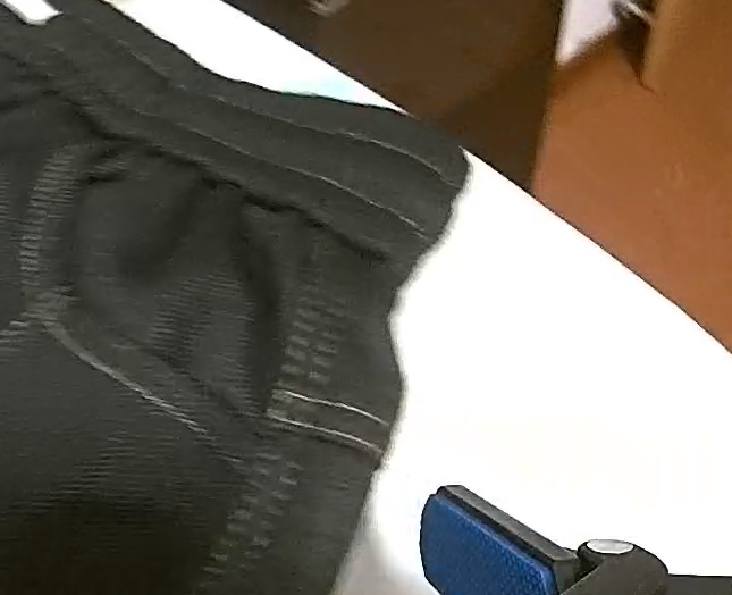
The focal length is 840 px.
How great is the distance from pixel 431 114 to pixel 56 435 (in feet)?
1.484

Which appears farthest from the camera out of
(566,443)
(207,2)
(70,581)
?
(207,2)

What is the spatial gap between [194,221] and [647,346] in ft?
0.427

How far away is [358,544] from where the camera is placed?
0.623 ft

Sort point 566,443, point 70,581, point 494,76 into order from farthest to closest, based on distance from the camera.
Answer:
point 494,76 → point 566,443 → point 70,581

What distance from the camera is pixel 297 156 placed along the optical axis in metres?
0.237

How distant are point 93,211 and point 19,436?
0.068 metres

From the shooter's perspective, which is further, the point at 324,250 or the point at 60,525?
the point at 324,250

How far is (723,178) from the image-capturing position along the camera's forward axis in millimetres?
1375

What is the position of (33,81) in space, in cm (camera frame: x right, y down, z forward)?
(-10.9, -7.3, 26.3)

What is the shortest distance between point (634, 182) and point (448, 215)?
1.216 m

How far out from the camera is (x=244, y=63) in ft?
1.012

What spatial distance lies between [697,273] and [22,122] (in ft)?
3.854

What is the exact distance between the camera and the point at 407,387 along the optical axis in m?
0.220

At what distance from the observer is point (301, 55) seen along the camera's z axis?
31.2 centimetres

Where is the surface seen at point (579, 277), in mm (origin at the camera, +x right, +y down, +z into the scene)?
(63, -5, 246)

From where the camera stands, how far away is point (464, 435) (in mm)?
212

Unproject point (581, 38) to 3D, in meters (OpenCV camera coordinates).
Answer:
(0.410, -0.459, 1.474)

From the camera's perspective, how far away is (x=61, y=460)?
182mm

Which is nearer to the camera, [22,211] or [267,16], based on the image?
[22,211]

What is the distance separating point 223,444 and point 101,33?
0.559 feet

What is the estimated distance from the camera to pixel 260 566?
0.174 m

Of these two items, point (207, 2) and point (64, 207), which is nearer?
point (64, 207)
